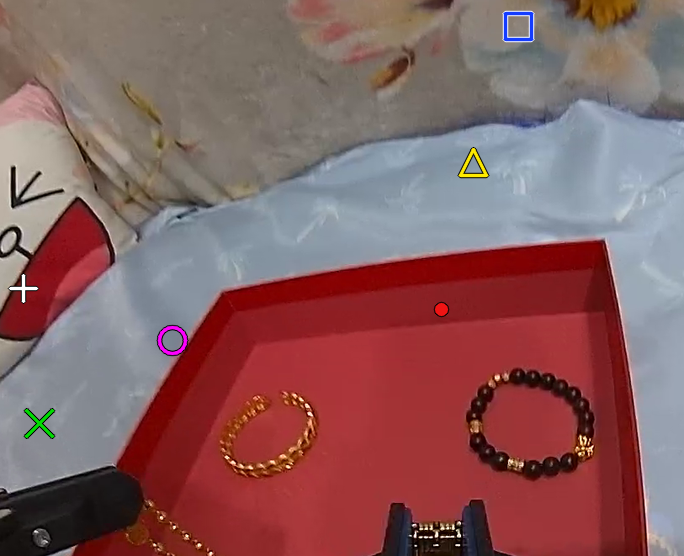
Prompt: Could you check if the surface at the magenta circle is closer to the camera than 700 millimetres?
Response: yes

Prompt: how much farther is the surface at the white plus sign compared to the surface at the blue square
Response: Something like 145 millimetres.

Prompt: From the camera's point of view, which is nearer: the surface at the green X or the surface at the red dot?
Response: Pretty sure it's the surface at the red dot.

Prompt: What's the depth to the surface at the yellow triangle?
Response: Depth: 423 millimetres.

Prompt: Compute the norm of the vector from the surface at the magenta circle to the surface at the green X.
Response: I get 160 millimetres.

